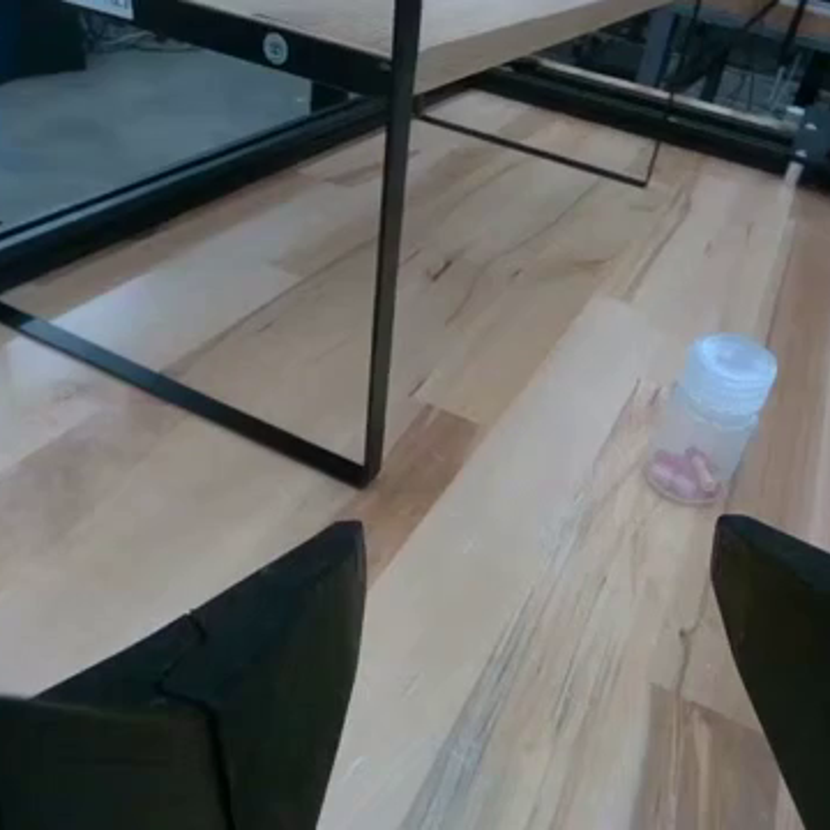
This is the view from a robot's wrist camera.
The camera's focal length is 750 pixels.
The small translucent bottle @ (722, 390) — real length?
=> 6.7 centimetres
